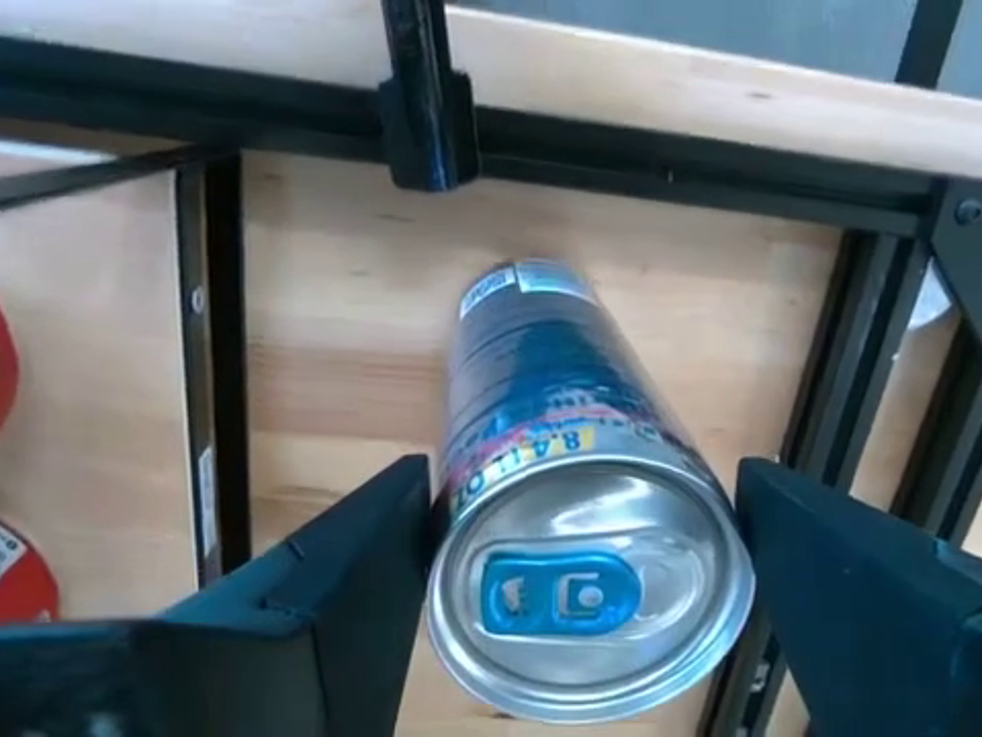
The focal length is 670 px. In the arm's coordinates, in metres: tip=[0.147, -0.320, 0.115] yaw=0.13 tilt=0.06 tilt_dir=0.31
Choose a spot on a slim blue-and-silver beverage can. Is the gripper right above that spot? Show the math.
Slim blue-and-silver beverage can: at (575, 543)
Where the gripper would land: (602, 483)
Gap right in the image ≈ -0.005 m
Gap up in the image ≈ -0.002 m
Image right, in the arm's axes = (cos(yaw), sin(yaw)) = (cos(0.13), sin(0.13)) = (0.992, 0.130)
Image up, in the arm's axes = (-sin(yaw), cos(yaw)) = (-0.130, 0.992)
Move = gap right × image right + gap up × image up = -0.005 × (0.992, 0.130) + (-0.002) × (-0.130, 0.992) = (-0.005, -0.003) m
Target = tip + move = (0.147, -0.320) + (-0.005, -0.003) = (0.142, -0.323) m
Length of the move = √((-0.005)² + (-0.003)²) = 0.006 m
Lined up (within 0.02 m)? 0.006 < 0.02, so yes
